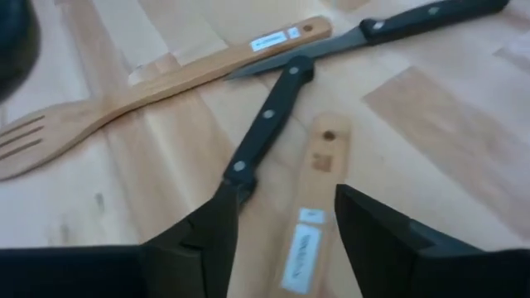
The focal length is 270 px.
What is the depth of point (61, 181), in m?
0.192
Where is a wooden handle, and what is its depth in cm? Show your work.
Pixel: (216, 65)
Edges: (109, 106), (329, 22)
Apparent span = sqrt((329 - 109)^2 + (106 - 22)^2) = 235 px
Actual span ≈ 19.1 cm
Depth = focal length * actual span / apparent span = 270 * 19.1 / 235 = 21.9 cm
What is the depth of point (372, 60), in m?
0.196
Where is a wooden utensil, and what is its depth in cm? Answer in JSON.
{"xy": [50, 129], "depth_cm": 22.0}
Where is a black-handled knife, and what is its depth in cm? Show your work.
Pixel: (426, 17)
Edges: (362, 19), (368, 44)
Apparent span = sqrt((368 - 362)^2 + (44 - 19)^2) = 26 px
Actual span ≈ 1.9 cm
Depth = focal length * actual span / apparent span = 270 * 1.9 / 26 = 19.7 cm
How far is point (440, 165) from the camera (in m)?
0.150
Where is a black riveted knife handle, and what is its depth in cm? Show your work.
Pixel: (269, 122)
Edges: (257, 114), (282, 128)
Apparent span = sqrt((282 - 257)^2 + (128 - 114)^2) = 29 px
Actual span ≈ 1.9 cm
Depth = focal length * actual span / apparent span = 270 * 1.9 / 29 = 17.7 cm
